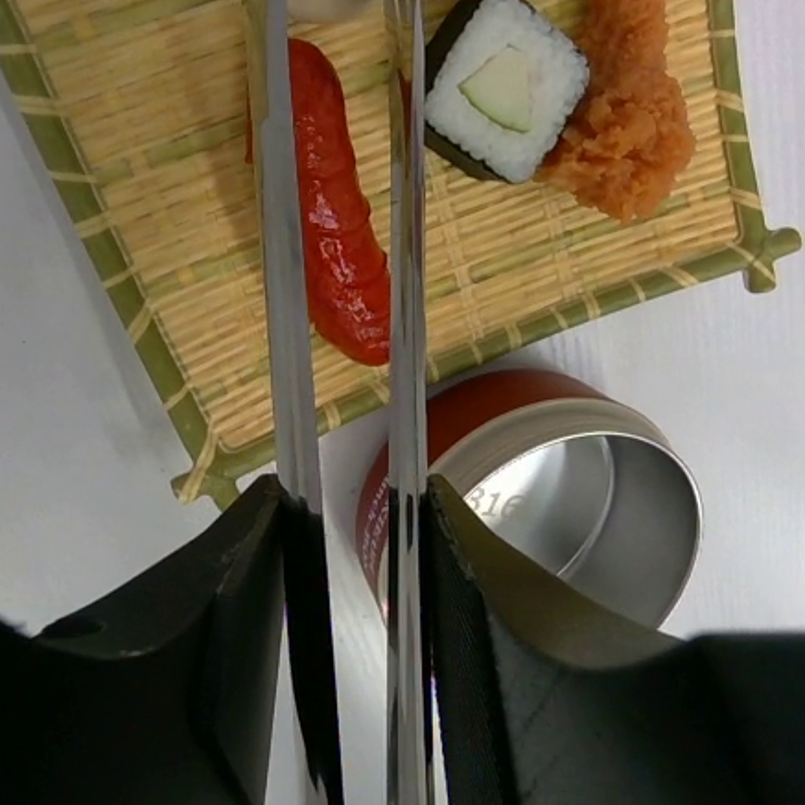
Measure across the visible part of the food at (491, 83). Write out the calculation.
Real span ~ 4.4 cm
Edge pixels: (429, 42), (561, 130)
Apparent span = sqrt((561 - 429)**2 + (130 - 42)**2) = 159 px
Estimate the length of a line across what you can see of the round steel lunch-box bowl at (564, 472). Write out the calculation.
Real span ~ 10.7 cm
Edge pixels: (447, 391), (693, 560)
Apparent span = sqrt((693 - 447)**2 + (560 - 391)**2) = 298 px
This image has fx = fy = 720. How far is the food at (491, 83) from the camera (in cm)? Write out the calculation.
Distance = focal length * real span / apparent span = 720 * 4.4 / 159 = 19.9 cm
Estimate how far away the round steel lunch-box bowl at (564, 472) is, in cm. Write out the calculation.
Distance = focal length * real span / apparent span = 720 * 10.7 / 298 = 25.9 cm
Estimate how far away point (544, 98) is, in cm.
19.8
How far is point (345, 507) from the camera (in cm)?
26.8
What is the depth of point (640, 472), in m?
0.264
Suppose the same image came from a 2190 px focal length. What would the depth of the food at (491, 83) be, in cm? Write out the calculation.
Distance = focal length * real span / apparent span = 2190 * 4.4 / 159 = 60.6 cm
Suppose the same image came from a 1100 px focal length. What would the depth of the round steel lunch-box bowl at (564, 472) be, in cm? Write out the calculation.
Distance = focal length * real span / apparent span = 1100 * 10.7 / 298 = 39.5 cm
